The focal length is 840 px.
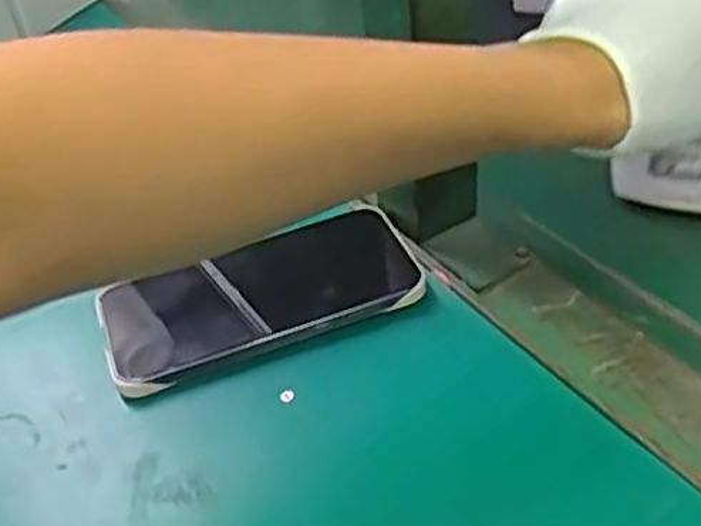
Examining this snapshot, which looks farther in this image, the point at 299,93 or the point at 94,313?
the point at 94,313

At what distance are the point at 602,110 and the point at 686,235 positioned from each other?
0.18m

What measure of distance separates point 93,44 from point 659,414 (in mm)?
267

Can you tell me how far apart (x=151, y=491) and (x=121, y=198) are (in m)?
0.15

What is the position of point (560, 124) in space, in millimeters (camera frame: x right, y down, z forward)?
(80, -53, 323)

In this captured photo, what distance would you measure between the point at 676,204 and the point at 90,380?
1.067ft

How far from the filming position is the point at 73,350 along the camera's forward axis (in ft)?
1.34

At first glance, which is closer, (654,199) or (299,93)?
(299,93)

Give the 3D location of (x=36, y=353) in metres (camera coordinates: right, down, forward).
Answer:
(-0.153, 0.044, 0.408)

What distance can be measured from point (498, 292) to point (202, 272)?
15.0cm

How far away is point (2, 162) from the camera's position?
0.23m

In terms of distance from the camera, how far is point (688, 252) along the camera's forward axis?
0.47m

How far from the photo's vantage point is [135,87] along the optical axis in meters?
0.25

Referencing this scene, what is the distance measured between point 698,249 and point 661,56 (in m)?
0.18

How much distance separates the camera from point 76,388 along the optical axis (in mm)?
394

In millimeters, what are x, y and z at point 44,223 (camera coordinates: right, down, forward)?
(-88, -11, 242)

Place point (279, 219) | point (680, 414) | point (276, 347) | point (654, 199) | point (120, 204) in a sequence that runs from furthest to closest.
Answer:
point (654, 199) → point (276, 347) → point (680, 414) → point (279, 219) → point (120, 204)

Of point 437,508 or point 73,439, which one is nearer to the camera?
point 73,439

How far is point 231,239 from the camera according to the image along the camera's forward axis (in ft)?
0.96

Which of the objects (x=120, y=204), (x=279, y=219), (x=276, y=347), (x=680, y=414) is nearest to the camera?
(x=120, y=204)

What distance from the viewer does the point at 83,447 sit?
0.37 m

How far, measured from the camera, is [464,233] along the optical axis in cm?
45.2

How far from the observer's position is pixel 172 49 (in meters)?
0.26
